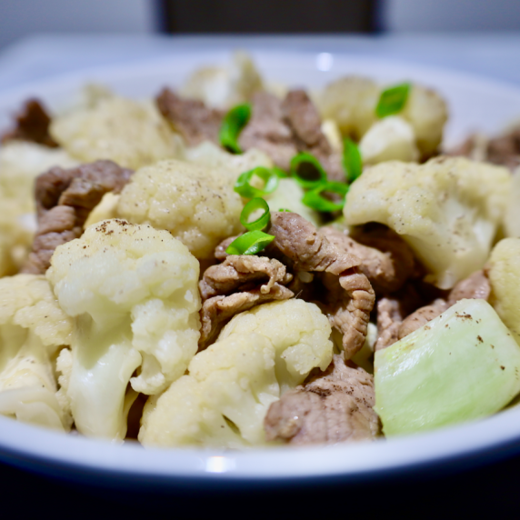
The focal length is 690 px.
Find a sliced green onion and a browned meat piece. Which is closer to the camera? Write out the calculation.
Sliced green onion: pixel (234, 126), depth ~ 25.3 cm
Browned meat piece: pixel (333, 270), depth ~ 17.8 cm
Comparison: 17.8 < 25.3
Closer: browned meat piece
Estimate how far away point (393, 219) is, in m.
0.185
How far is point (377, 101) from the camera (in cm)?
25.8
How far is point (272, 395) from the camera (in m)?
0.169
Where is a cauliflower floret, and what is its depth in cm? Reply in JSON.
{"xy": [125, 319], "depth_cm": 17.1}
